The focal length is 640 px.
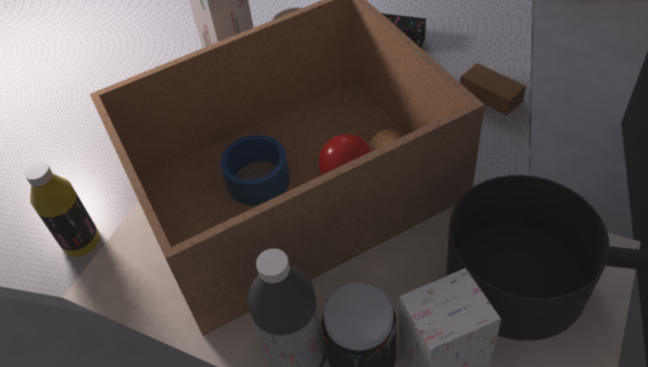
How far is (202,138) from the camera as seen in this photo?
0.96 metres

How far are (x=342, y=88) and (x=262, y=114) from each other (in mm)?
143

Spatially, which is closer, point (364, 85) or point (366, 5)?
point (366, 5)

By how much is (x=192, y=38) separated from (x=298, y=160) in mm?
380

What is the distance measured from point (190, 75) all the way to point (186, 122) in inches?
3.16

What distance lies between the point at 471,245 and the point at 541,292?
0.10 meters

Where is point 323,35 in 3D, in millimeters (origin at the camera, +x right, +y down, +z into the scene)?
(-2, -219, 947)

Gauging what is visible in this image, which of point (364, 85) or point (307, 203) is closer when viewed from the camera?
point (307, 203)

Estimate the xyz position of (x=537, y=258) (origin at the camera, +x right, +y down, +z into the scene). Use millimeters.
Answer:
(264, 93, 805)

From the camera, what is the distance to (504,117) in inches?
38.20

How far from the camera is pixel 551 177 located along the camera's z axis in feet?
5.84

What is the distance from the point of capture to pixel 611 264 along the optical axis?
0.70 meters

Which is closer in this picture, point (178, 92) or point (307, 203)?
point (307, 203)

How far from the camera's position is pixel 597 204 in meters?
1.71

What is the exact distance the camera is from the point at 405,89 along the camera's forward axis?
2.931ft

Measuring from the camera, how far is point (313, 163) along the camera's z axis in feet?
3.08

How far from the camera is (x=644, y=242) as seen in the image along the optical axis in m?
1.54
